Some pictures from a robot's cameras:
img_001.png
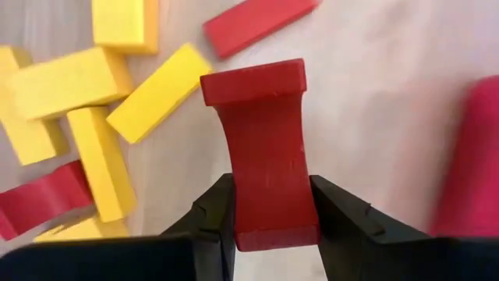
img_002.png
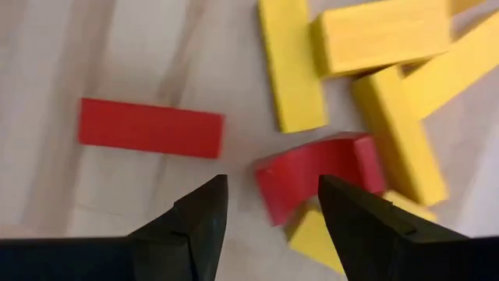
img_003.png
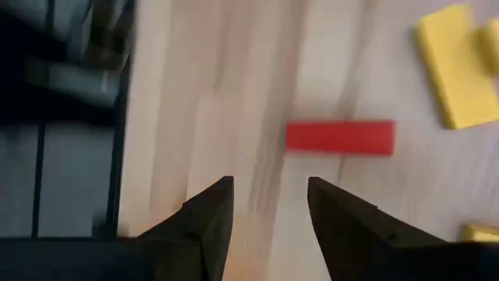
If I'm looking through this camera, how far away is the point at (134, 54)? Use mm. approx. 274 mm
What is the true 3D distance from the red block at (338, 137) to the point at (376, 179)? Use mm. approx. 44 mm
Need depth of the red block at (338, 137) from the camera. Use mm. approx. 185 mm
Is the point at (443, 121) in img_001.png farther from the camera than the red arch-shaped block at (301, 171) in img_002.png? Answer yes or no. yes
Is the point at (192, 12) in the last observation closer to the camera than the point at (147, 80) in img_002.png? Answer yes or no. no
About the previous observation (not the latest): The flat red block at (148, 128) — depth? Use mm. approx. 132 mm
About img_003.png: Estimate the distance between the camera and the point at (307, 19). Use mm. approx. 204 mm
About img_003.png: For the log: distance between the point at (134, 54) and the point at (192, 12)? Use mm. approx. 82 mm
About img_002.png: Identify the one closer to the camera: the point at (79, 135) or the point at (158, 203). the point at (79, 135)
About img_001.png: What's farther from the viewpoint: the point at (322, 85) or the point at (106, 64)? the point at (322, 85)
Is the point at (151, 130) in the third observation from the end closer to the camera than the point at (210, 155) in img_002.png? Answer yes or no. no
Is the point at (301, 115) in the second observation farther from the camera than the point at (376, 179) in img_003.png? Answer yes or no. no
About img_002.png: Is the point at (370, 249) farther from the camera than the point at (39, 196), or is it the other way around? the point at (39, 196)
